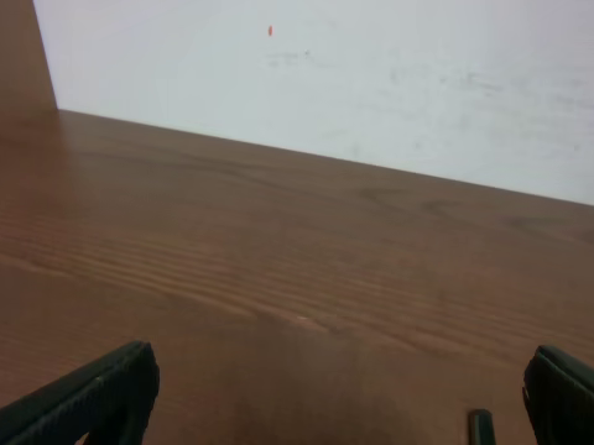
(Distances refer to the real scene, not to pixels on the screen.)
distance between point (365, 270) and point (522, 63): 36 centimetres.
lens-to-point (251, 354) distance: 31 centimetres.
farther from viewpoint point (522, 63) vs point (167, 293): Point (522, 63).
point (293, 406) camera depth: 27 centimetres.
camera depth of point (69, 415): 7 centimetres.
